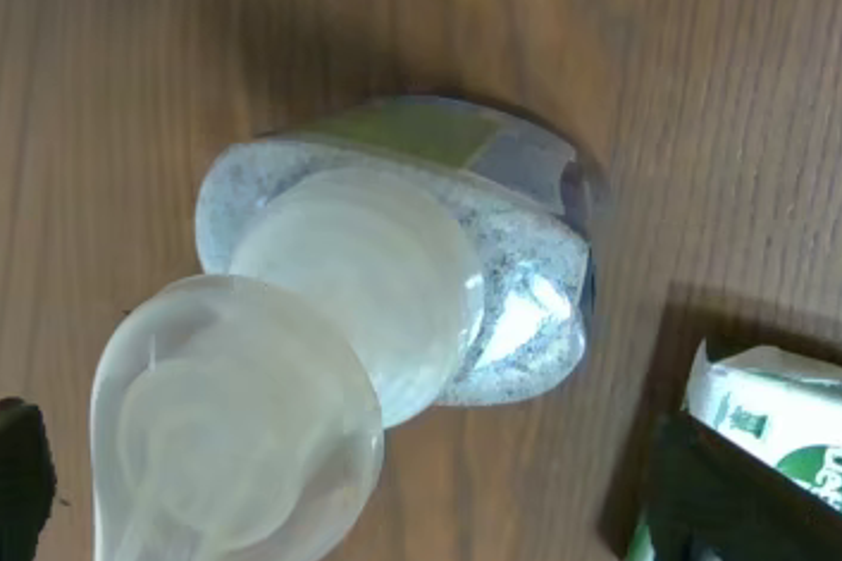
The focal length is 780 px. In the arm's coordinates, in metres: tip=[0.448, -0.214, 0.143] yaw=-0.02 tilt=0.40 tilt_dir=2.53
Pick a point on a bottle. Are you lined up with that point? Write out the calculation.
Bottle: at (442, 301)
Where the gripper would land: (334, 471)
Gap right in the image ≈ 0.007 m
Gap up in the image ≈ 0.013 m
Image right, in the arm's axes = (cos(yaw), sin(yaw)) = (cos(-0.02), sin(-0.02)) = (1.000, -0.020)
Image up, in the arm's axes = (-sin(yaw), cos(yaw)) = (0.020, 1.000)
Move = gap right × image right + gap up × image up = 0.007 × (1.000, -0.020) + 0.013 × (0.020, 1.000) = (0.007, 0.013) m
New position = tip + move = (0.448, -0.214) + (0.007, 0.013) = (0.455, -0.201) m
Length of the move = √(0.007² + 0.013²) = 0.015 m
Lined up (within 0.02 m)? 0.015 < 0.02, so yes
